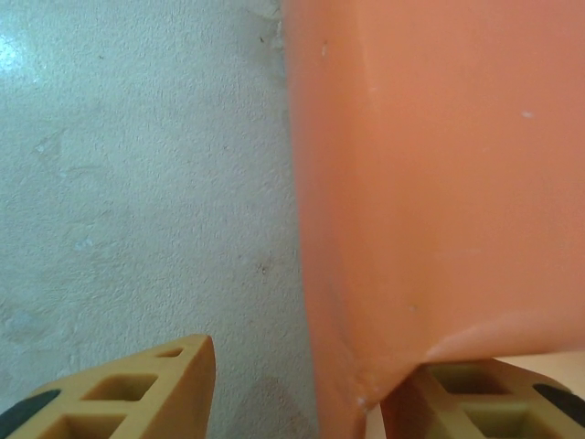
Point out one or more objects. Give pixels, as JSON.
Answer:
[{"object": "paper", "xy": [430, 183]}]

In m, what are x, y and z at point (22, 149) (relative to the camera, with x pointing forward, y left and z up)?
(0.116, 0.088, 0.022)

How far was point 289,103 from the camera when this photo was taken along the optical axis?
0.409 feet

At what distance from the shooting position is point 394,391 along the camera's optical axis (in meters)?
0.076

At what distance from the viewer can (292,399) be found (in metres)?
0.107

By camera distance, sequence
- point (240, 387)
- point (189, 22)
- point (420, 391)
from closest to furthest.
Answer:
point (420, 391), point (240, 387), point (189, 22)

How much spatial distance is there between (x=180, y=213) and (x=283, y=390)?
0.064 metres

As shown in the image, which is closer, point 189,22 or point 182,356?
point 182,356

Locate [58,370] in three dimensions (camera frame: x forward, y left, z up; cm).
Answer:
(10.4, 6.8, -4.6)

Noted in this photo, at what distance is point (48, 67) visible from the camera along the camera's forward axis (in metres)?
0.122

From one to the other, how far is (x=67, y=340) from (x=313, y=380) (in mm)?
76

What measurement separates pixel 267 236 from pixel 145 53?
0.078m

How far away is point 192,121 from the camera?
0.122 m

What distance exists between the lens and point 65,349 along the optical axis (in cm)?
10.6

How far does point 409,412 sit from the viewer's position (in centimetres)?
6.8

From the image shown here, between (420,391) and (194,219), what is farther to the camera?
(194,219)

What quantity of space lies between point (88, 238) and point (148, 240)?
1.9cm

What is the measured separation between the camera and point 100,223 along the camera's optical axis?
0.113 meters
